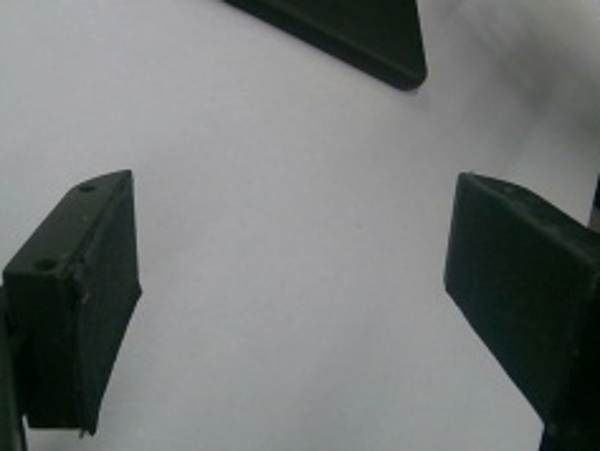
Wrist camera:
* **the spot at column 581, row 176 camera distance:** 34.1 centimeters.
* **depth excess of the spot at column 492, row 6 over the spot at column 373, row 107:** 12.4 centimeters.
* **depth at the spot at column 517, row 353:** 9.3 centimeters.
